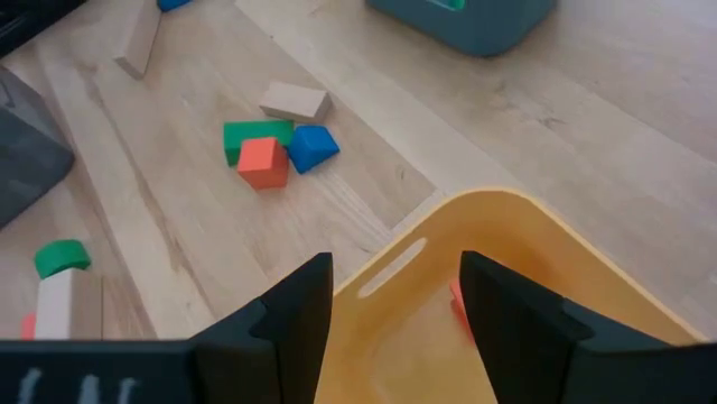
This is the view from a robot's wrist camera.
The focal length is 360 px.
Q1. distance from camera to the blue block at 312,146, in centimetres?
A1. about 29.1 cm

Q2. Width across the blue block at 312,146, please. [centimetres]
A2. about 3.7 cm

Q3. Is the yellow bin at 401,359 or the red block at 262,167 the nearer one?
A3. the yellow bin

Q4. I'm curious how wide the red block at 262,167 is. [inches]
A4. about 1.6 in

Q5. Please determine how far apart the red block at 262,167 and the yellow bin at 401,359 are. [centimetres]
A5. about 16.9 cm

